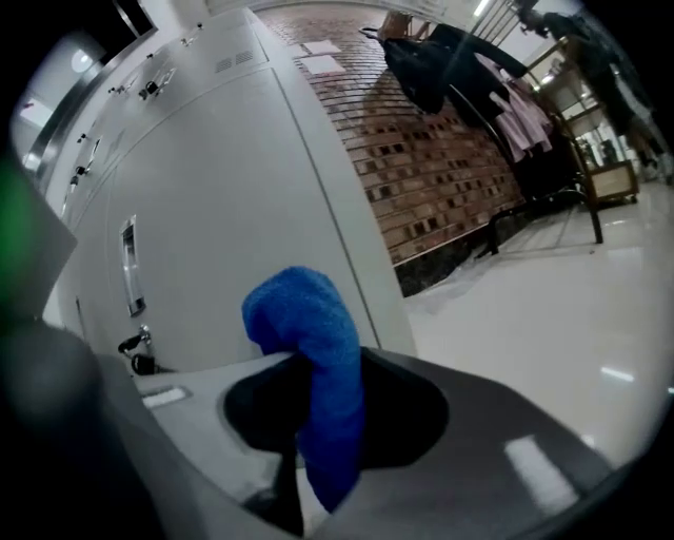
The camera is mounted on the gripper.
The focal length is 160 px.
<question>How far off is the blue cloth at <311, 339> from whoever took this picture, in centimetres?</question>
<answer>8.2 centimetres</answer>
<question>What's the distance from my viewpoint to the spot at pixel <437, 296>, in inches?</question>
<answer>16.3 inches</answer>
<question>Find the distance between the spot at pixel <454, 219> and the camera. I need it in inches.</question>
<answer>24.2 inches</answer>
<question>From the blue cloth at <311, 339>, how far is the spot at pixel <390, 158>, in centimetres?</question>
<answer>76.6 centimetres</answer>
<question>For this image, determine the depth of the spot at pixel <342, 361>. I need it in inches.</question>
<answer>3.3 inches</answer>
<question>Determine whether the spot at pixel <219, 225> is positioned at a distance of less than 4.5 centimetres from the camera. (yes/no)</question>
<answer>no</answer>
